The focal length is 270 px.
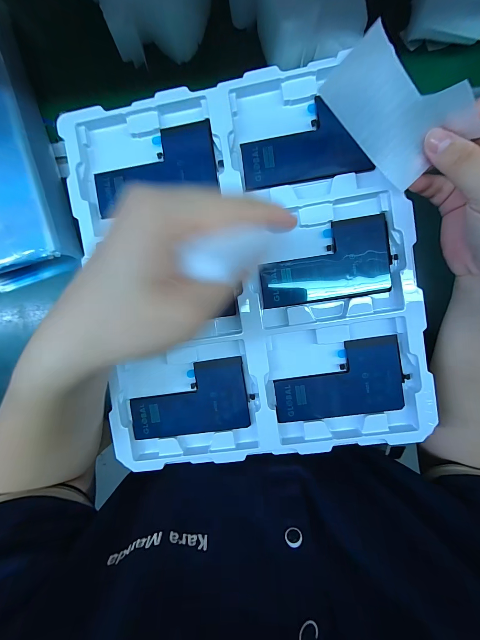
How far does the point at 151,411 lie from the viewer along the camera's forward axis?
0.25 m

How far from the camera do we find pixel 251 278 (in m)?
0.23

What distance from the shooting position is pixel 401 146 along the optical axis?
7.32 inches

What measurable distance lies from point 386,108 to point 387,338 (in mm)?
166

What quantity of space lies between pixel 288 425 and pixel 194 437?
88mm

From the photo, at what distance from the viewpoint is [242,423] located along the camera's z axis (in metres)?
0.24

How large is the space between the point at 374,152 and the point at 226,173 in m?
0.11

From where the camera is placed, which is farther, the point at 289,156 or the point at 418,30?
the point at 418,30

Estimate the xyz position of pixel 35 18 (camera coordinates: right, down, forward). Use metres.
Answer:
(-0.380, -0.560, 0.499)

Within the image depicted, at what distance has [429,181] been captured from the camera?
0.20 metres

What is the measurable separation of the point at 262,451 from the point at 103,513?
0.443 feet

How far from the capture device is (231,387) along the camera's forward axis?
0.24 m

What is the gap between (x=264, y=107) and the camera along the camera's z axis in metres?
0.23

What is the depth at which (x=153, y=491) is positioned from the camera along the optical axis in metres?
0.23

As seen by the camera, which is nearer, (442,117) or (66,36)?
(442,117)

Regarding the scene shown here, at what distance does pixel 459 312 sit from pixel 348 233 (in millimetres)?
109

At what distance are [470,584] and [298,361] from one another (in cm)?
16.5

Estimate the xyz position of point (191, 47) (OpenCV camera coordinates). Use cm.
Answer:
(-5.3, -30.0, 29.6)

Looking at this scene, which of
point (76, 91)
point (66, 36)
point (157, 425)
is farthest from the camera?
point (76, 91)

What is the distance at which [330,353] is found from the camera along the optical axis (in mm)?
237

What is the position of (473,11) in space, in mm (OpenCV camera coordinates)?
(218, -288, 251)

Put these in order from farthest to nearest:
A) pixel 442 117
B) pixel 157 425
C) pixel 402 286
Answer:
pixel 157 425, pixel 402 286, pixel 442 117

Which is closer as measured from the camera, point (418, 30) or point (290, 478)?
point (290, 478)
